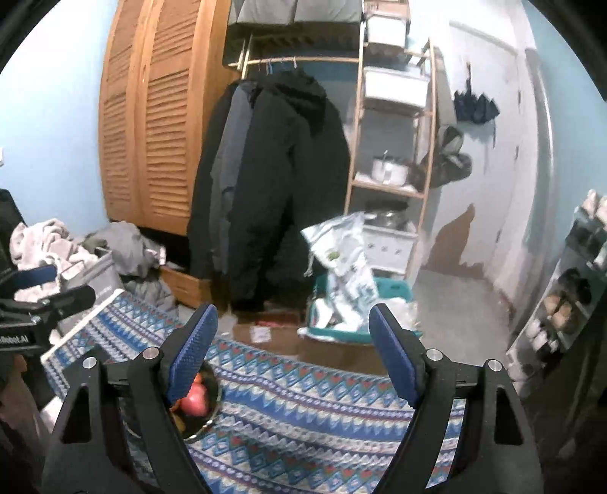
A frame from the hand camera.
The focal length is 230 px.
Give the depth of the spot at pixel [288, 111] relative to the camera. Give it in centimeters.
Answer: Estimated at 63.0 centimetres.
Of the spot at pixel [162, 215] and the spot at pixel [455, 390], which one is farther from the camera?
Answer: Probably the spot at pixel [162, 215].
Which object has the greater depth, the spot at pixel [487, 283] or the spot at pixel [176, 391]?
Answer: The more distant is the spot at pixel [487, 283].
